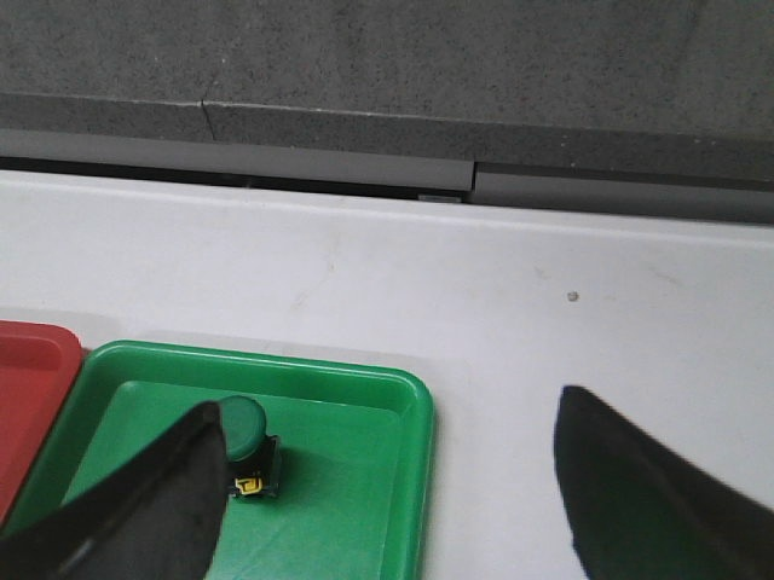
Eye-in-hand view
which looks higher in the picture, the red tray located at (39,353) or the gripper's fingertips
the red tray located at (39,353)

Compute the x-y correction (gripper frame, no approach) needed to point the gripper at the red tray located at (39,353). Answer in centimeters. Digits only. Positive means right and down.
(-25.6, 13.6)

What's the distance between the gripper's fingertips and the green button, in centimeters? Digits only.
24.0

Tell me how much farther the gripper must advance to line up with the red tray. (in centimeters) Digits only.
29.1

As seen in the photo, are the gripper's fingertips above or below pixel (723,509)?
above

